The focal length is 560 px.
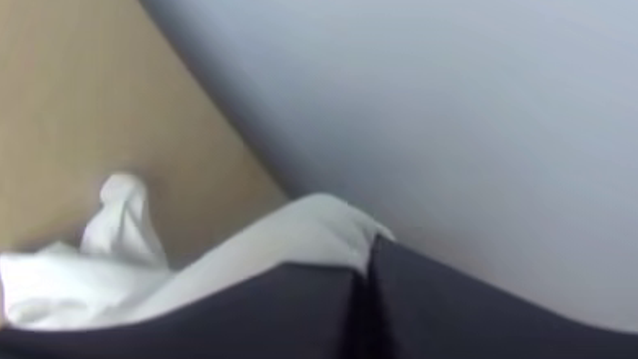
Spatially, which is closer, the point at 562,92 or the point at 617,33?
the point at 617,33

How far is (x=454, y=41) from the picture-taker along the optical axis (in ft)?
1.86

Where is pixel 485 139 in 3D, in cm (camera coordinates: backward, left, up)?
(-68.7, -20.9, 4.8)

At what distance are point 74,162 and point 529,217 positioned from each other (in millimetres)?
653

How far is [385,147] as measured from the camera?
2.428ft

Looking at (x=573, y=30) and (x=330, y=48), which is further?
(x=330, y=48)

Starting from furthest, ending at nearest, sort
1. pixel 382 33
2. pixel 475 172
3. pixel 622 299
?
pixel 622 299 → pixel 475 172 → pixel 382 33

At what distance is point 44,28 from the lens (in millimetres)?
371

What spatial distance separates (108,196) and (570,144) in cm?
54.2

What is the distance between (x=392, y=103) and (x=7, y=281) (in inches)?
18.83

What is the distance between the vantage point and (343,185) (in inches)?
32.82

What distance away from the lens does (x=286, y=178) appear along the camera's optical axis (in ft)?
2.78

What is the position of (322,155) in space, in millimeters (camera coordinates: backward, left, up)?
(-781, -4, 33)

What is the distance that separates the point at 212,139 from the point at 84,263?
0.24 meters

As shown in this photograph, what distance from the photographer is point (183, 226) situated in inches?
19.99

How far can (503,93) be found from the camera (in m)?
0.61

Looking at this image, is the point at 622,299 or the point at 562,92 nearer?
the point at 562,92

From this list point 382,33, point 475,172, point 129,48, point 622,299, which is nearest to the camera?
point 129,48

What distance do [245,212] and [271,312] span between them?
0.54 m

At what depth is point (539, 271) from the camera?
3.116ft

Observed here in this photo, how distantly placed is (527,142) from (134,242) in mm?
494

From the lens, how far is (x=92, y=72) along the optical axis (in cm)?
41.5

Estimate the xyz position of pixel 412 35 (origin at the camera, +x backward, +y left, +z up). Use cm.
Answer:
(-57.5, -9.8, 15.2)
